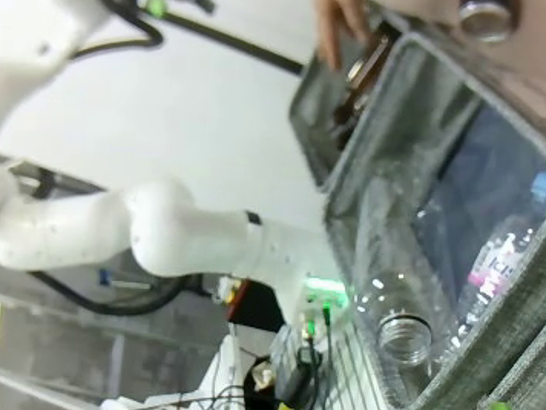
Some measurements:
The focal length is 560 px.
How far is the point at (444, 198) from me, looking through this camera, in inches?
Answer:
21.6 in
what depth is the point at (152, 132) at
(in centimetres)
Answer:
163.8 cm
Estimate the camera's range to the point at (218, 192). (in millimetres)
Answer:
1819 mm
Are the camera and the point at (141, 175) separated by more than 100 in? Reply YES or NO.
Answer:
NO
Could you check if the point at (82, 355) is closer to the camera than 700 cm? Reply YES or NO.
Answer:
YES
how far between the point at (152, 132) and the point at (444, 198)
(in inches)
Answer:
48.4 in
